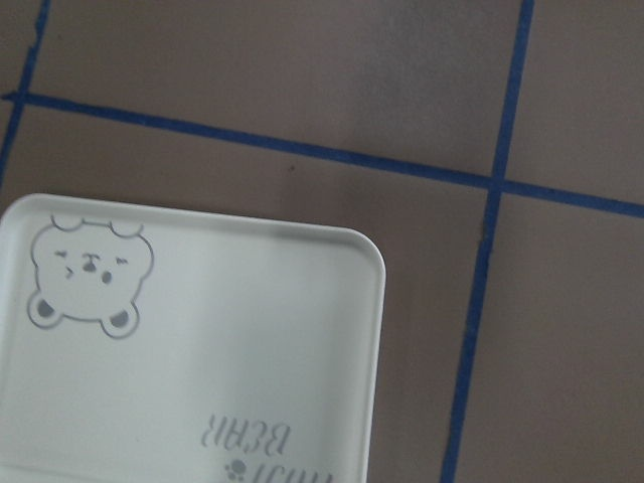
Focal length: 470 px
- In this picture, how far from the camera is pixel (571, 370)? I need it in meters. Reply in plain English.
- Around 0.343 m.
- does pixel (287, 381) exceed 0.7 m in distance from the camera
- No.
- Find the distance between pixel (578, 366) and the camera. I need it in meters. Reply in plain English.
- Approximately 0.343 m.
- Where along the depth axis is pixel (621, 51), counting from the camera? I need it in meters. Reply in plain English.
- That's 0.367 m.
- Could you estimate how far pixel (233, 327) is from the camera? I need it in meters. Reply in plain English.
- That's 0.362 m.
